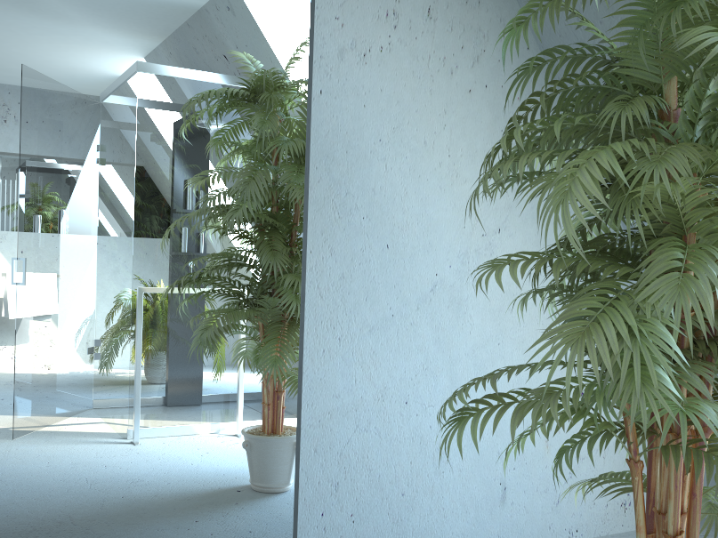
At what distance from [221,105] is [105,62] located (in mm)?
340

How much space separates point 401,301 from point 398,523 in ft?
2.42

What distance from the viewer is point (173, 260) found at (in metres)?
2.23

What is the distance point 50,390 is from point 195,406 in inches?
15.9

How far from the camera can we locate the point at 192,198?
225 centimetres

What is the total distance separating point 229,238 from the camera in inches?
90.9

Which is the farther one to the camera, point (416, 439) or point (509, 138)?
point (416, 439)

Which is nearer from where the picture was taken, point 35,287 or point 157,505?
point 35,287

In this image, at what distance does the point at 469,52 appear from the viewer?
270cm

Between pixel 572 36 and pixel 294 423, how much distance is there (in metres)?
1.59

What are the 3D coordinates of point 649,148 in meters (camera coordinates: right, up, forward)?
(0.52, 0.22, 1.44)

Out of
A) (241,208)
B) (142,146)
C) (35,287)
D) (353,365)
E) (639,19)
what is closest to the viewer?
(639,19)

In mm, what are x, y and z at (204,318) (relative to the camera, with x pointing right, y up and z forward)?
(-449, -145, 2276)

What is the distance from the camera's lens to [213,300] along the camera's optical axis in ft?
7.50

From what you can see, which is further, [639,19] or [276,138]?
[276,138]

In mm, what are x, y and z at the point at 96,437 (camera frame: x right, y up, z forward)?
(-718, -462, 2130)

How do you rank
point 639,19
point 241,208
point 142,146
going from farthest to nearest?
point 241,208 → point 142,146 → point 639,19

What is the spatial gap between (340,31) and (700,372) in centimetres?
152

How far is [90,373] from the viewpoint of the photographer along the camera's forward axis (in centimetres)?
212

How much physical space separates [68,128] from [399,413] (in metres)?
1.34

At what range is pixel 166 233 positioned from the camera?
2.22 meters

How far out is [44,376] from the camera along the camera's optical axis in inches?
81.2

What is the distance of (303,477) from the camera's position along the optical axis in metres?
2.42
